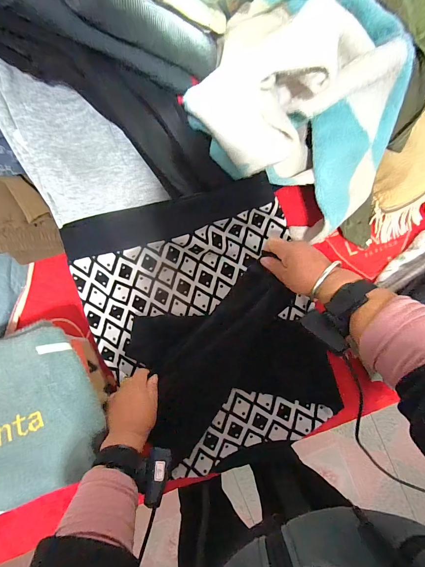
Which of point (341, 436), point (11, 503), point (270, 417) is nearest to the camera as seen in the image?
point (11, 503)

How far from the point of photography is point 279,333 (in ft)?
1.794

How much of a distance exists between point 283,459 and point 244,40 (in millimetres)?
932

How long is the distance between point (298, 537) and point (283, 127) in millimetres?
505

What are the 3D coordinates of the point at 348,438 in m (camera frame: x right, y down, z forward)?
(0.559, 0.644, 1.102)

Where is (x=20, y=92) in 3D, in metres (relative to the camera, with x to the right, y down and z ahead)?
(-0.277, -0.269, 0.452)

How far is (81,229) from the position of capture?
489 millimetres

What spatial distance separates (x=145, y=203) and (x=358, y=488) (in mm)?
1291

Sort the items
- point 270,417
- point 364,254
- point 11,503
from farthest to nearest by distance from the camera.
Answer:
point 364,254
point 270,417
point 11,503

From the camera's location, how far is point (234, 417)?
0.501 m

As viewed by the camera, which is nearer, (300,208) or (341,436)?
(300,208)

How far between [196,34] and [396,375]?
52.8cm

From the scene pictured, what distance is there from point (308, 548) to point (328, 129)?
0.554 meters

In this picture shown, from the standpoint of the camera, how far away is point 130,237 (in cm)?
50.2

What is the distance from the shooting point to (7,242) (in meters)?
0.501

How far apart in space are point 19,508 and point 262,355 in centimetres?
54.6

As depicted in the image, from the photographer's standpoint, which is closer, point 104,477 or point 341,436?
point 104,477

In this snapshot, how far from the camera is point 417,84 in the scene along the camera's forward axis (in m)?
0.504

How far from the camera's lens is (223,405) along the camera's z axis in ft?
1.657

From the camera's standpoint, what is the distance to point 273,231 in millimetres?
557

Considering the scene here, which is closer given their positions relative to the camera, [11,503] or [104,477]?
[104,477]

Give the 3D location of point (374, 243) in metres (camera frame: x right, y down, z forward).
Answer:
(0.318, -0.072, 0.583)

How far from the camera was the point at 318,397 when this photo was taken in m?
0.523
